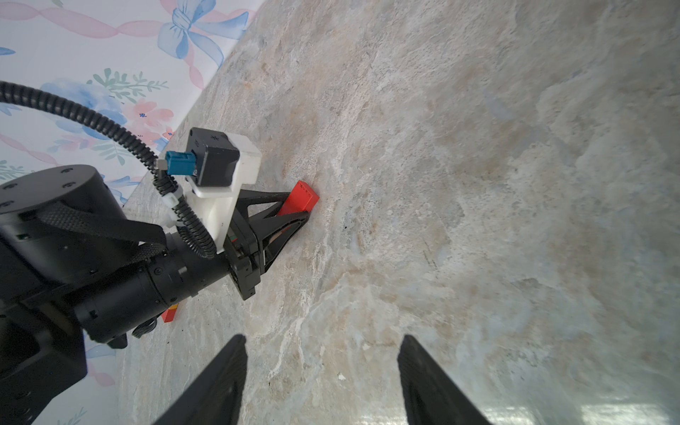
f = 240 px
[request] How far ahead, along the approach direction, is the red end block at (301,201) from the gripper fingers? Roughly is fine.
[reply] For the fingertips to be even with the red end block at (301,201), the arm must advance 20cm.
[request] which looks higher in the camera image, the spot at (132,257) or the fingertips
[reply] In the camera image, the spot at (132,257) appears higher than the fingertips.
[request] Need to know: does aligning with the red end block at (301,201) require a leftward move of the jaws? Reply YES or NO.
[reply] YES
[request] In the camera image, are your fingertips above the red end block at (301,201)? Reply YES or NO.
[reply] NO.
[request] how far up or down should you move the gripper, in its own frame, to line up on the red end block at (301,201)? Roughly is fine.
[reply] The up/down offset of the red end block at (301,201) from the tool axis, in the gripper frame, is 3cm down.
